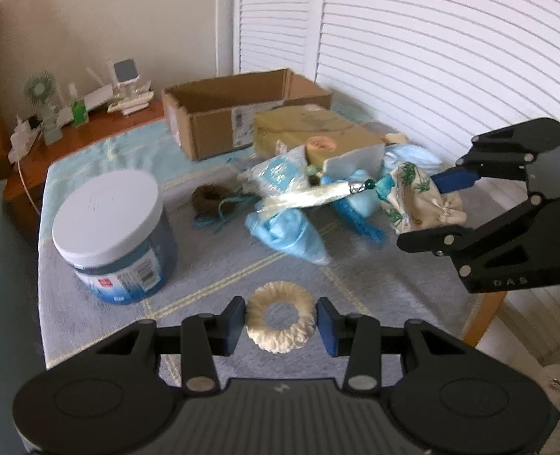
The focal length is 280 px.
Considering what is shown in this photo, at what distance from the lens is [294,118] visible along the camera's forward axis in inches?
11.97

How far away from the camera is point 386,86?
0.433 m

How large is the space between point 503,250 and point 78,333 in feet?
0.991

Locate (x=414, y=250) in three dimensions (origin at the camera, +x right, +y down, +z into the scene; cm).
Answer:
(9.1, 1.5, 16.9)

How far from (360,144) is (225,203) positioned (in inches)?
5.94

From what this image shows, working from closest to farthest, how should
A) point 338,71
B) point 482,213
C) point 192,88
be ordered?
1. point 482,213
2. point 192,88
3. point 338,71

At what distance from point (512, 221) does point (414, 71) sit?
381mm

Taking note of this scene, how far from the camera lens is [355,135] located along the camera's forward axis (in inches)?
11.26

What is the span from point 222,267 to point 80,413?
0.636 ft

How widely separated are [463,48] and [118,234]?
48.2cm

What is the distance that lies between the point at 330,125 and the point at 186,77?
2.755 ft

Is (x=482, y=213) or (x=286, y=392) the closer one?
(x=286, y=392)

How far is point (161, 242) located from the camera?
20.1cm

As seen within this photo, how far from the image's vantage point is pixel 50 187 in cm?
30.4

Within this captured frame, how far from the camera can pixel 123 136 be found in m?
0.399

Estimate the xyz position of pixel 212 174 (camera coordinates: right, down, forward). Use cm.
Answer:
(-8.2, -6.4, 32.3)

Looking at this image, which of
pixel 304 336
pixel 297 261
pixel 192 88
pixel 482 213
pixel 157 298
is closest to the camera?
pixel 304 336

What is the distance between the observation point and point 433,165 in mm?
279

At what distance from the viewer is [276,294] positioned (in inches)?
6.07

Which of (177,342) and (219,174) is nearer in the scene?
(177,342)

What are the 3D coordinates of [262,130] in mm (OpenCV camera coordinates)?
(-21, -116, 316)

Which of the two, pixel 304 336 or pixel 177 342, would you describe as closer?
pixel 177 342

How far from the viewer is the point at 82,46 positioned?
566 millimetres
